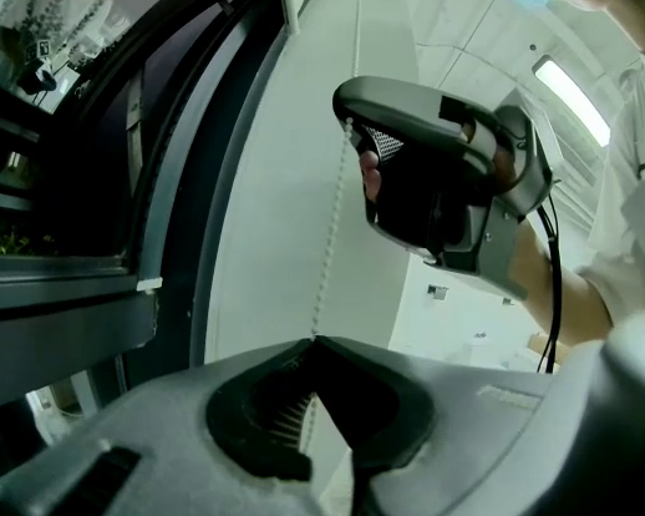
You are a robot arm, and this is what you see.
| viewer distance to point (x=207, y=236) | 17.8 cm. |
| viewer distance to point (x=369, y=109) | 9.0 cm. |
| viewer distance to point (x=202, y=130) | 17.0 cm. |
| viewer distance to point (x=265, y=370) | 6.8 cm. |
